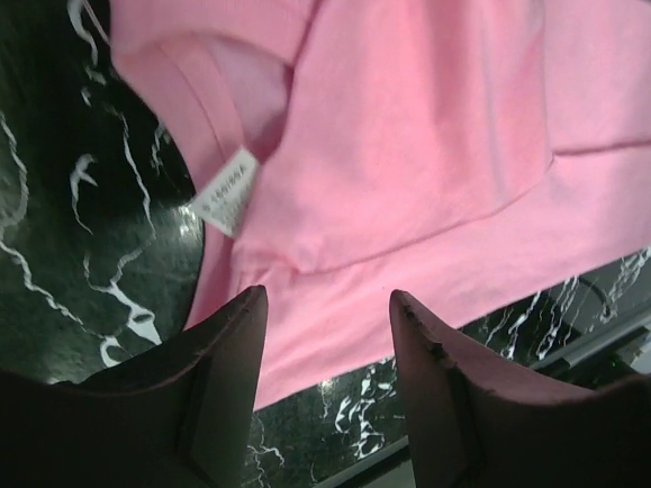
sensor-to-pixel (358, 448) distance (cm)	33.2
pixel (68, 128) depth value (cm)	13.7
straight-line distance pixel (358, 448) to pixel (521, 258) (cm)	18.6
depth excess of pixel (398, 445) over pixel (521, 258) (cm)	5.9
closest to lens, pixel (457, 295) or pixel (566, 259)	pixel (457, 295)
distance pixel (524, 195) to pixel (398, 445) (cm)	23.1
